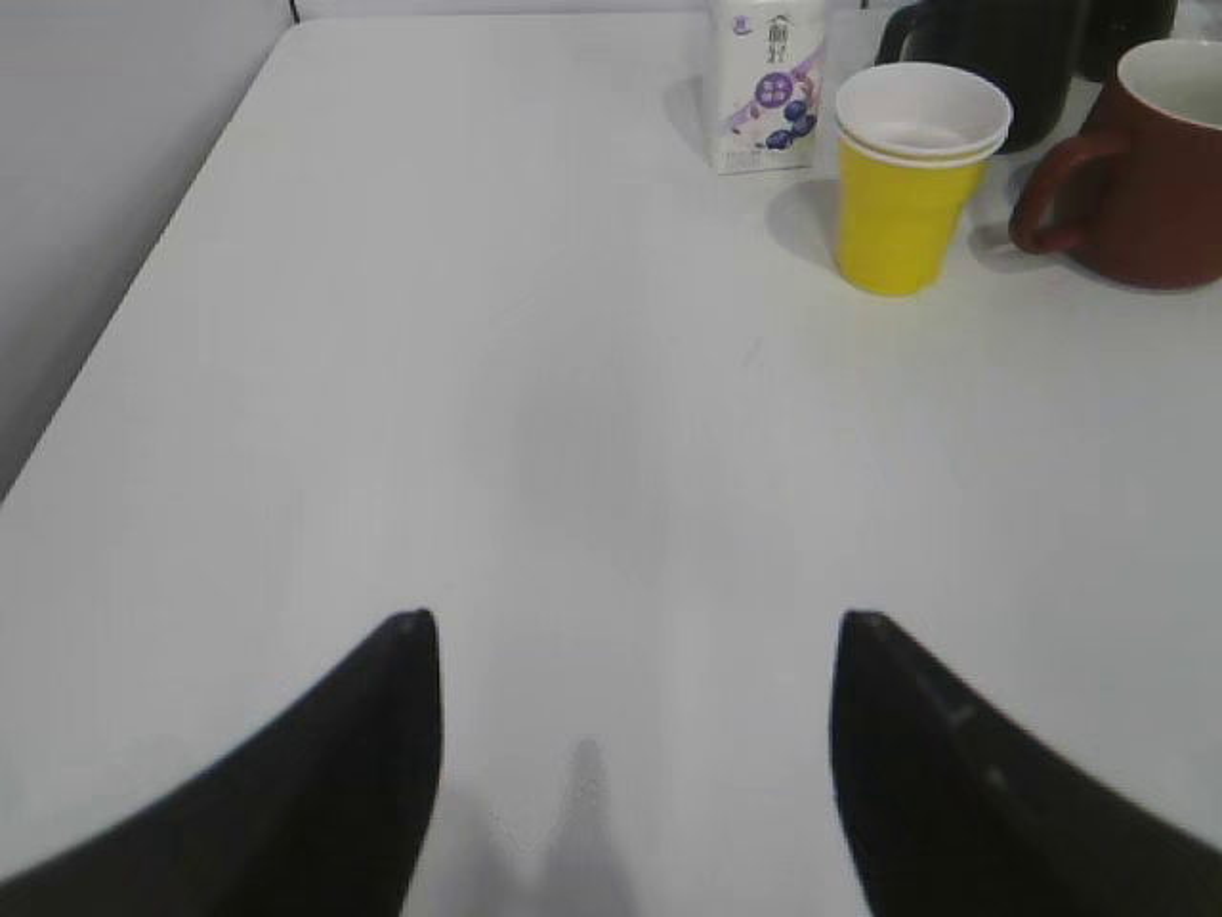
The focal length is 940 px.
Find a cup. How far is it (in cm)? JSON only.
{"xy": [1135, 182], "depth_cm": 40.1}
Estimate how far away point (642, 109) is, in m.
0.560
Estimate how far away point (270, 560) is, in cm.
34.9
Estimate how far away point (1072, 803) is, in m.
0.075
